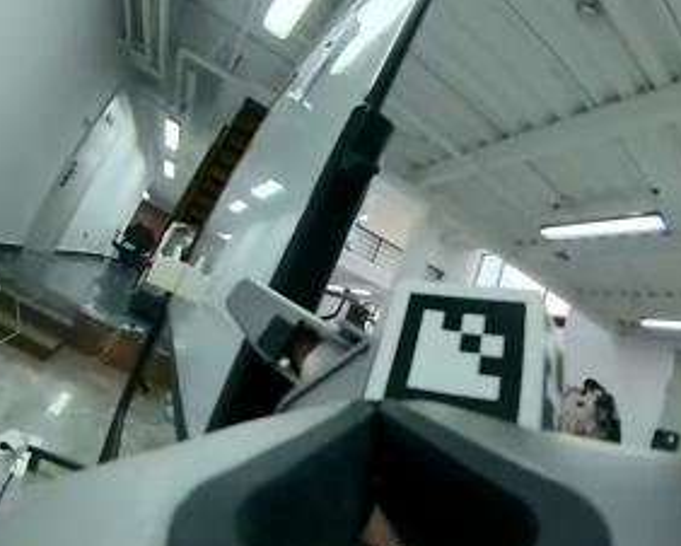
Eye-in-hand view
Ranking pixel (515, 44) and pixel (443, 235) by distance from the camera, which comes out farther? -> pixel (443, 235)
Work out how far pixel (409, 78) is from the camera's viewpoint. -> 2.39 m
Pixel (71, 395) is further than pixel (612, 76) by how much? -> 0.26 m
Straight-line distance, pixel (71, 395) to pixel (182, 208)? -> 2.56 m
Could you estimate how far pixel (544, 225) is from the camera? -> 3.13 m
